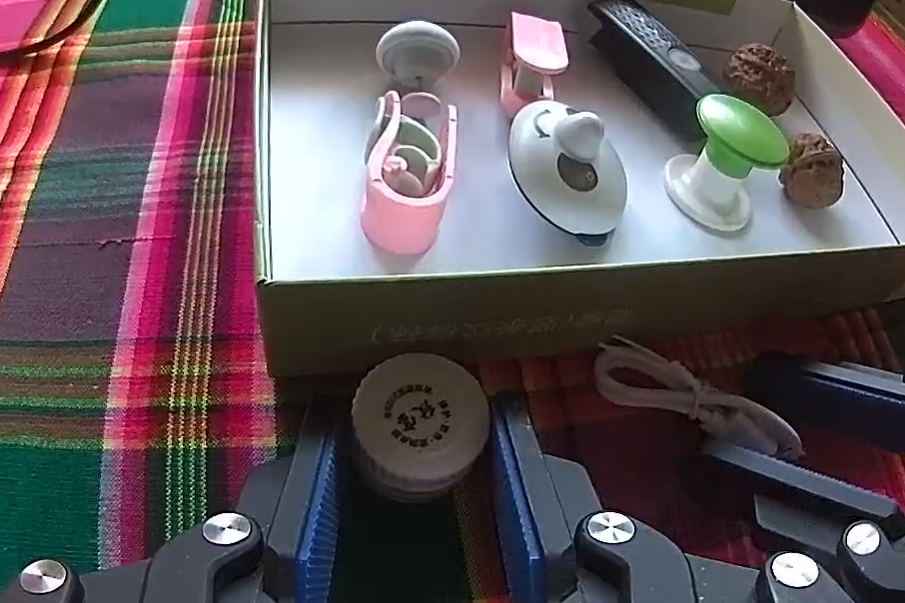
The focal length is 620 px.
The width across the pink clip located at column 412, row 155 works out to 0.8 in.
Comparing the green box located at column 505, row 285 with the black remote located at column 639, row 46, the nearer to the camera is the green box.
